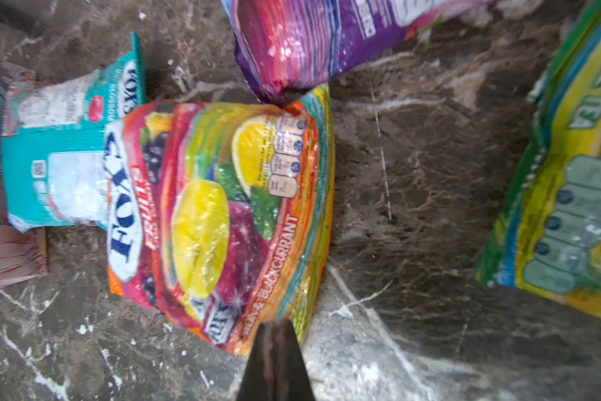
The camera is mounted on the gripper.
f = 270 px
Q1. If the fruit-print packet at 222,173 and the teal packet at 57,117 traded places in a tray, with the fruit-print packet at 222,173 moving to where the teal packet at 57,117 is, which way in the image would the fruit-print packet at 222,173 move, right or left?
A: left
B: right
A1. A

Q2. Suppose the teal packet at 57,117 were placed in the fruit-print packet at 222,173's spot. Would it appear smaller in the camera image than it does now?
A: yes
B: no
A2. B

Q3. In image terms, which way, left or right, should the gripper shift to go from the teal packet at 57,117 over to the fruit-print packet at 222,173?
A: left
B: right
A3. B

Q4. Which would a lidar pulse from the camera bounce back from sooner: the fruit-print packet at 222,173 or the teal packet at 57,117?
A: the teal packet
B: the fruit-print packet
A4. B

